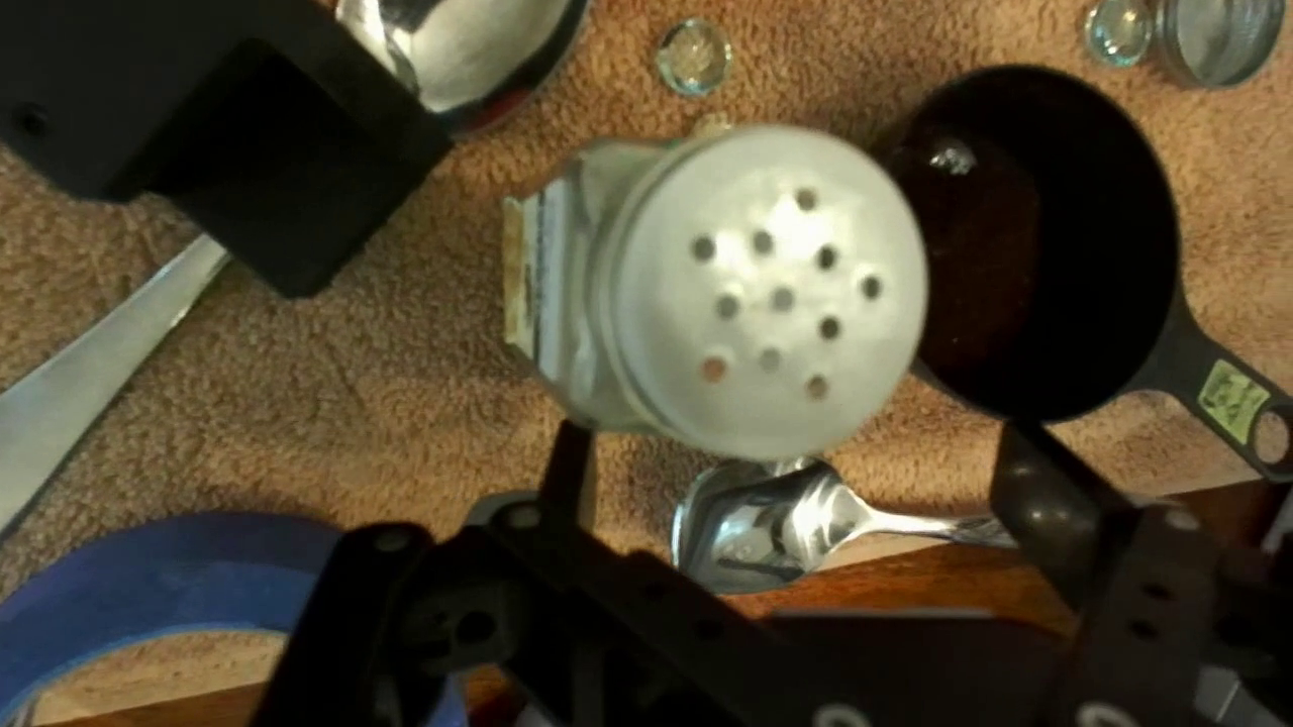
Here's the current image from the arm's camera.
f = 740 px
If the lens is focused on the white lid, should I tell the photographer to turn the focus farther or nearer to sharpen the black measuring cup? farther
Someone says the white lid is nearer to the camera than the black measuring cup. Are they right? yes
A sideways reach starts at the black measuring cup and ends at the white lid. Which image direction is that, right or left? left
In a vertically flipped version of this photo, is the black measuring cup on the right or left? right
